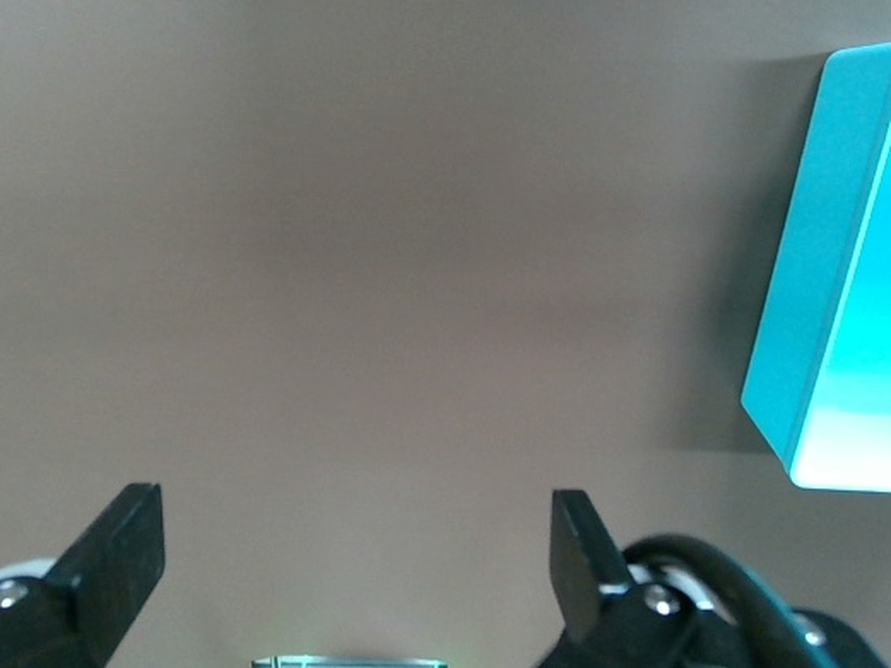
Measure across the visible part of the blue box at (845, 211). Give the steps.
Physical span: about 32.5 cm
Endpoints: (845, 50), (845, 487)
Apparent span = 487 - 50 = 437 px
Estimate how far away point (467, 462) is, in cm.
59.0
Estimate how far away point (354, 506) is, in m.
0.604
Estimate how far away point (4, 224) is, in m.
0.526
